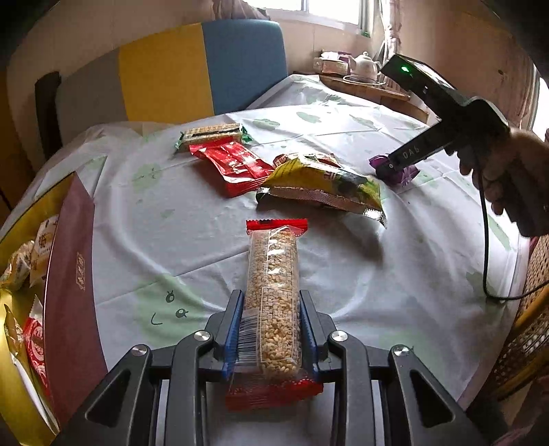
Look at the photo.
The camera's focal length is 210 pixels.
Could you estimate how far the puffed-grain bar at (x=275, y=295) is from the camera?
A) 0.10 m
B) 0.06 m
A) 0.10 m

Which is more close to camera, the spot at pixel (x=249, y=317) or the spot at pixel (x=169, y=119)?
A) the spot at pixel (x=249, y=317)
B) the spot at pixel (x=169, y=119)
A) the spot at pixel (x=249, y=317)

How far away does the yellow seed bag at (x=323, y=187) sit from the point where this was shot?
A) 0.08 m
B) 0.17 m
B) 0.17 m

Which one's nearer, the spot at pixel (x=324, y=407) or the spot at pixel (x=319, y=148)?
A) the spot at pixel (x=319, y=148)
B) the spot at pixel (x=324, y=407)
B) the spot at pixel (x=324, y=407)

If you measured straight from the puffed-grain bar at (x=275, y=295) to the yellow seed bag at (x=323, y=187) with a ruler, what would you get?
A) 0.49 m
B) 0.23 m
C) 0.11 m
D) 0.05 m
C) 0.11 m

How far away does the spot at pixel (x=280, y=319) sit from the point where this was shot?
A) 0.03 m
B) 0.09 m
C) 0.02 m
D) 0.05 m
B) 0.09 m

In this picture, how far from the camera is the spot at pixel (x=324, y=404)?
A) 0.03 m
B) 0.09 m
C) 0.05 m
B) 0.09 m

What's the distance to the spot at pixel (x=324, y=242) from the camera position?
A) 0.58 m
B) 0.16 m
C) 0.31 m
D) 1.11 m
B) 0.16 m

